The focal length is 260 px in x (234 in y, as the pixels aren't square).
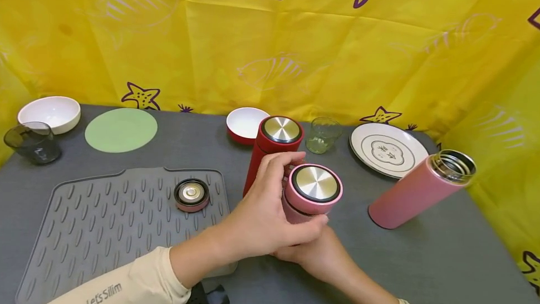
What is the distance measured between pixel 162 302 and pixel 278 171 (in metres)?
0.191

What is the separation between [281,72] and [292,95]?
0.290 ft

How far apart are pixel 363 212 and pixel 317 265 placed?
22.7 cm

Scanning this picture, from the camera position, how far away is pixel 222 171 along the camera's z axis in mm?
568

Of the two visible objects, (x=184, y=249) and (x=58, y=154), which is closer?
(x=184, y=249)

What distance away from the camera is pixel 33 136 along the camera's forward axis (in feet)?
1.577

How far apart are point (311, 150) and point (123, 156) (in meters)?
0.438

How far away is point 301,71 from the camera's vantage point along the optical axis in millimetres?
603

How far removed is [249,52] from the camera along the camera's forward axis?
1.701ft

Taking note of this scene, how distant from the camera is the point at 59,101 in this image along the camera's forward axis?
542 millimetres

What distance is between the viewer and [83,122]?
571mm

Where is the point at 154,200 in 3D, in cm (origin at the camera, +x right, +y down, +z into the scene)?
(-22.2, 10.3, 48.4)

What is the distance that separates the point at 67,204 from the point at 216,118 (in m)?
0.382

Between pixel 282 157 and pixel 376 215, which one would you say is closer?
pixel 282 157

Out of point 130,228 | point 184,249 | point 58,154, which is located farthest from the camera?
point 58,154

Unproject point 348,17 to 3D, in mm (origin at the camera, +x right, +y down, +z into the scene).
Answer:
(151, -290, 504)

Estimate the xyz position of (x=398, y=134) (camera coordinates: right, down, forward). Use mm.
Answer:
(320, -49, 678)

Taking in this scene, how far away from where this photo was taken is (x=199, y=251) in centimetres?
27.5

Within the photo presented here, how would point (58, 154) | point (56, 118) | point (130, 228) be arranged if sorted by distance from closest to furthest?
1. point (130, 228)
2. point (58, 154)
3. point (56, 118)

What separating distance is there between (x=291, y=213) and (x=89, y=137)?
1.653 feet

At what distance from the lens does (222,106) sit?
0.649 meters

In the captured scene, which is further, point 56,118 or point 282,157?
point 56,118

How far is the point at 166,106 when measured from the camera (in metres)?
0.649
